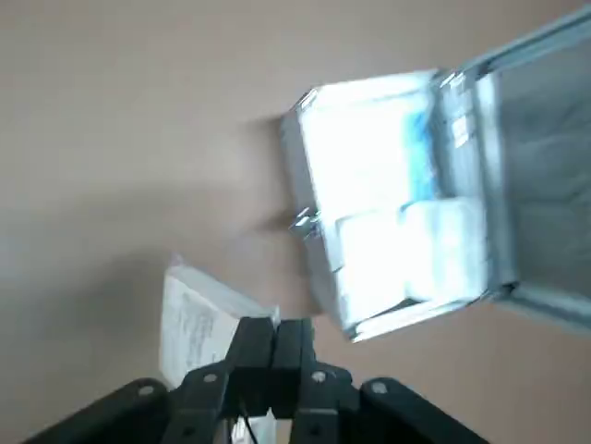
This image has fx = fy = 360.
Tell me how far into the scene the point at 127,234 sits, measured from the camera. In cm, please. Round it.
41

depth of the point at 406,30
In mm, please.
468

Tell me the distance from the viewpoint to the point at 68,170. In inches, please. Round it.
15

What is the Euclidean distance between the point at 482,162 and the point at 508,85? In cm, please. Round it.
7

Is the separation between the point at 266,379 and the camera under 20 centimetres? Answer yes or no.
yes

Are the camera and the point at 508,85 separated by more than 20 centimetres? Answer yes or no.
yes

